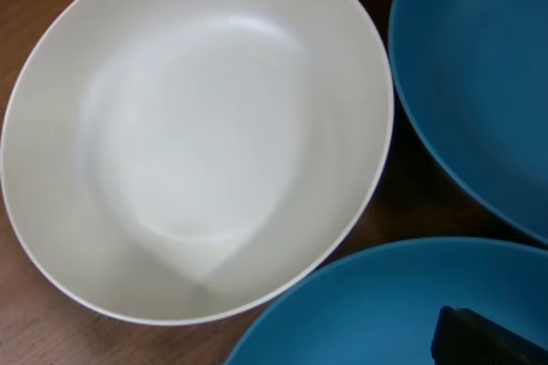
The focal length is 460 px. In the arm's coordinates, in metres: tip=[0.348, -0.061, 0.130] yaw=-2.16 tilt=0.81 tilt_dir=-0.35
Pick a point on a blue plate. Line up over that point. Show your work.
Blue plate: pixel (332, 357)
Spot straight below the gripper: (288, 328)
Gap right in the picture ≈ 0.016 m
Gap up in the picture ≈ -0.012 m
Picture right, in the arm's axes = (cos(yaw), sin(yaw)) = (cos(-2.16), sin(-2.16)) = (-0.556, -0.831)
Picture up, in the arm's axes = (-sin(yaw), cos(yaw)) = (0.831, -0.556)
Move = gap right * picture right + gap up * picture up = 0.016 * (-0.556, -0.831) + (-0.012) * (0.831, -0.556) = (-0.019, -0.007) m
Target = tip + move = (0.348, -0.061) + (-0.019, -0.007) = (0.329, -0.068) m
Length of the move = sqrt((-0.019)^2 + (-0.007)^2) = 0.02025 m
Lined up to begin with (within 0.02 m)? 0.02025 >= 0.02, so no
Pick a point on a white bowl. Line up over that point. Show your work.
White bowl: pixel (199, 112)
Spot straight below the gripper: (288, 328)
Gap right in the picture ≈ -0.054 m
Gap up in the picture ≈ 0.122 m
Picture right, in the arm's axes = (cos(yaw), sin(yaw)) = (cos(-2.16), sin(-2.16)) = (-0.556, -0.831)
Picture up, in the arm's axes = (-sin(yaw), cos(yaw)) = (0.831, -0.556)
Move = gap right * picture right + gap up * picture up = -0.054 * (-0.556, -0.831) + 0.122 * (0.831, -0.556) = (0.131, -0.023) m
Target = tip + move = (0.348, -0.061) + (0.131, -0.023) = (0.479, -0.084) m
Length of the move = sqrt(0.131^2 + (-0.023)^2) = 0.133 m
Lined up to begin with (within 0.02 m)? 0.133 >= 0.02, so no
